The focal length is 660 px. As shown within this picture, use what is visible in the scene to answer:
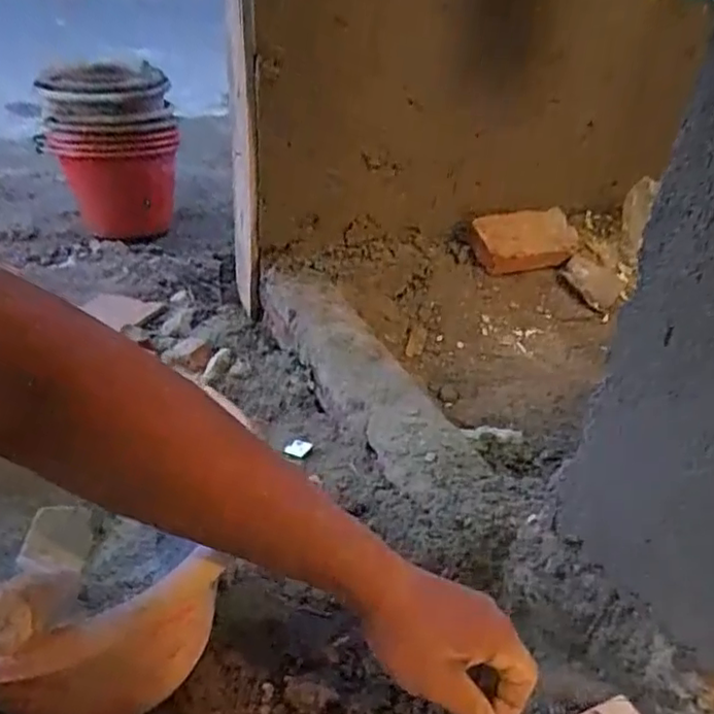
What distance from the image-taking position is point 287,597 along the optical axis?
0.590 m

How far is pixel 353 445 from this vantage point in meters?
0.780

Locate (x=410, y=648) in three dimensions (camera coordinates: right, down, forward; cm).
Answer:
(3.2, 17.4, 38.6)

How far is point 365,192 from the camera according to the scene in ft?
3.678

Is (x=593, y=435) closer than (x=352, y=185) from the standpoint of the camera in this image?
Yes

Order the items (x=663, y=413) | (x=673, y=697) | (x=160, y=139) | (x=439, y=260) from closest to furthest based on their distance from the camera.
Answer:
(x=663, y=413)
(x=673, y=697)
(x=439, y=260)
(x=160, y=139)

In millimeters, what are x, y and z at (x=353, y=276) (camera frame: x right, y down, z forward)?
(-4, -119, 983)

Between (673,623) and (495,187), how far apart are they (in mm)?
832

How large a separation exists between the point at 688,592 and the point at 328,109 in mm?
761

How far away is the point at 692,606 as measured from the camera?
41.1 centimetres

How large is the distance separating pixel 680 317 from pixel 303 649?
0.393 meters

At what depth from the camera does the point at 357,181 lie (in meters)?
1.102

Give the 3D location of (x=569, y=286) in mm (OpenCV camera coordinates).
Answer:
(352, -116, 1081)

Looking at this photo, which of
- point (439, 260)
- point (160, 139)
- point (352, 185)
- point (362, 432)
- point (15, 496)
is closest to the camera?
point (15, 496)

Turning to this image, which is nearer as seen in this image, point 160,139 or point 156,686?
point 156,686

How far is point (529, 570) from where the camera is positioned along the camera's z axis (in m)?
0.560

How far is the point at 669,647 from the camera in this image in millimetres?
444

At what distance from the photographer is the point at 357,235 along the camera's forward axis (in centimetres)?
100.9

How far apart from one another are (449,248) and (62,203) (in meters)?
1.103

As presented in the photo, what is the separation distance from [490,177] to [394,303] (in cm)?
27.7

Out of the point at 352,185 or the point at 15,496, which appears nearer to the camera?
the point at 15,496

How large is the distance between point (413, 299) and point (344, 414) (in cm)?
29.3

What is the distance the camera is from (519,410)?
86.5cm
